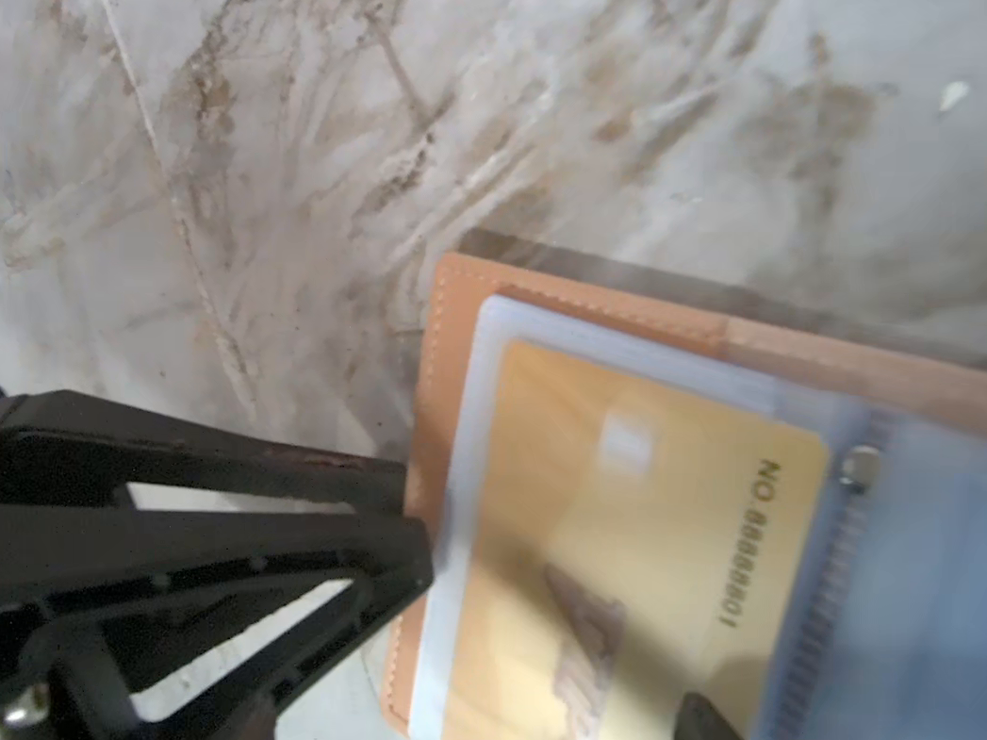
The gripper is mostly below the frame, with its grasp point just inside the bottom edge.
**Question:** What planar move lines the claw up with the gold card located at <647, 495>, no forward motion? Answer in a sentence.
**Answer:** 27 mm right and 26 mm up should do it.

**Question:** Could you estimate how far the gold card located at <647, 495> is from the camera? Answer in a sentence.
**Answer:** It's about 101 mm away.

